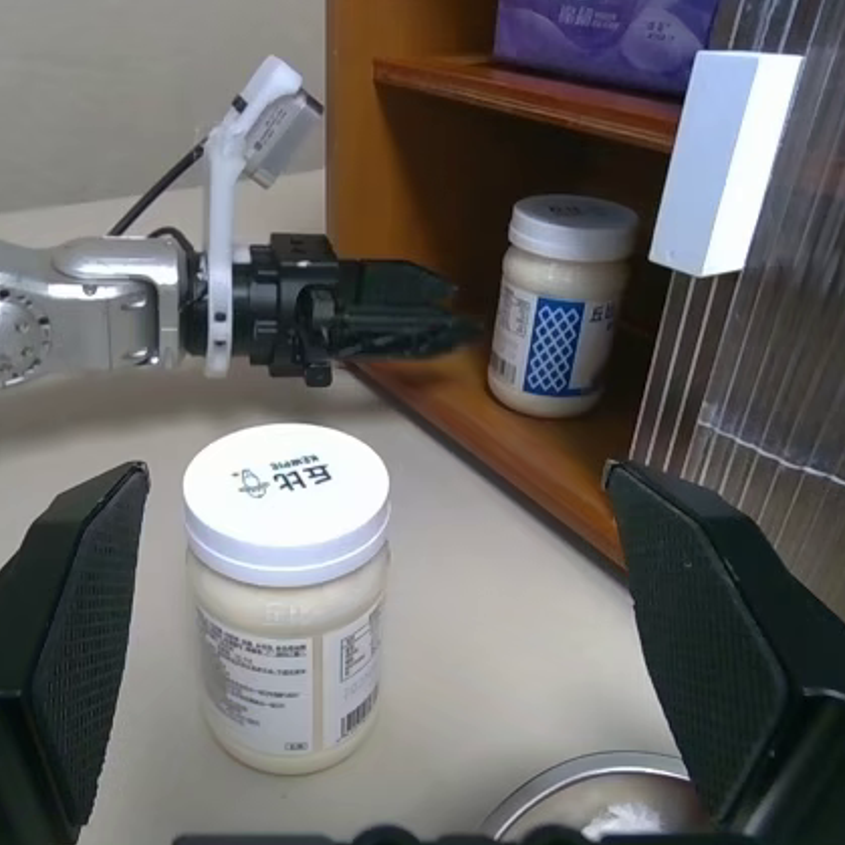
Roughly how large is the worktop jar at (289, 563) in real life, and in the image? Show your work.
Physical span ~ 9.6 cm
Edge pixels: (283, 424), (300, 772)
Span in the image = sqrt((300 - 283)**2 + (772 - 424)**2) = 348 px
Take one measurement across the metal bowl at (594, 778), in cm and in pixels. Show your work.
Physical span ~ 1.4 cm
Edge pixels: (593, 755), (596, 820)
Span in the image = sqrt((596 - 593)**2 + (820 - 755)**2) = 65 px
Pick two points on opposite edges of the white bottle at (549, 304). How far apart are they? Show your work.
Physical span ~ 4.7 cm
Edge pixels: (500, 296), (616, 315)
Span in the image = sqrt((616 - 500)**2 + (315 - 296)**2) = 118 px
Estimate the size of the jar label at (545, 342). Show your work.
Physical span ~ 4.7 cm
Edge pixels: (495, 335), (608, 353)
Span in the image = sqrt((608 - 495)**2 + (353 - 335)**2) = 114 px
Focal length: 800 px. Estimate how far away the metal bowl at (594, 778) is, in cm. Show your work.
Distance = focal length * physical span / span in the image = 800 * 1.4 / 65 = 17.2 cm
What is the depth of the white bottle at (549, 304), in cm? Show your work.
Distance = focal length * physical span / span in the image = 800 * 4.7 / 118 = 31.9 cm
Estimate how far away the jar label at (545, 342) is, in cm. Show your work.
Distance = focal length * physical span / span in the image = 800 * 4.7 / 114 = 33.0 cm
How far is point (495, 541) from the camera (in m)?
0.304
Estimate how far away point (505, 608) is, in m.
0.275
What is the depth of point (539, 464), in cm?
30.5
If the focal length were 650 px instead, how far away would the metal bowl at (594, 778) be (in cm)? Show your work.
Distance = focal length * physical span / span in the image = 650 * 1.4 / 65 = 14.0 cm
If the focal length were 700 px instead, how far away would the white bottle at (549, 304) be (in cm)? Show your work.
Distance = focal length * physical span / span in the image = 700 * 4.7 / 118 = 27.9 cm
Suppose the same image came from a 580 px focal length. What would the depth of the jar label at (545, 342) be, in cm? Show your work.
Distance = focal length * physical span / span in the image = 580 * 4.7 / 114 = 23.9 cm
